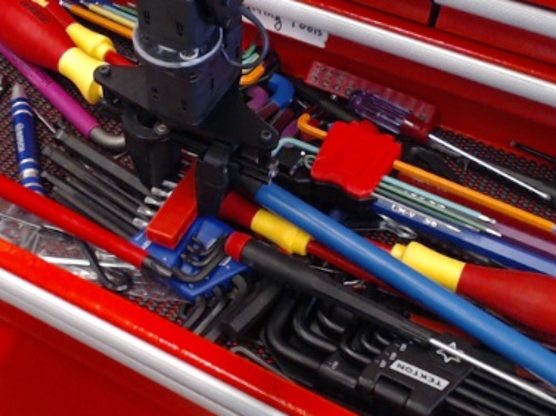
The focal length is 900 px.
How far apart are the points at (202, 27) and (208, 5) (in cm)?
1.7
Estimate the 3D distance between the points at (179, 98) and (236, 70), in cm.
4.2
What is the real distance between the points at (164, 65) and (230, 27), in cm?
4.4
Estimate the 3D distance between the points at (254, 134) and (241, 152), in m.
0.020
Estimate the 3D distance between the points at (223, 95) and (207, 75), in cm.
2.8
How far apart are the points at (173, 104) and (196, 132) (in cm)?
1.8
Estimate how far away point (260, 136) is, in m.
0.416
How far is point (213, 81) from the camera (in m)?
0.416
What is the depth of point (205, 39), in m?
0.390
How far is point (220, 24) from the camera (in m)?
0.379
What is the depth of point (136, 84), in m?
0.438
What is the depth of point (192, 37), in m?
0.378
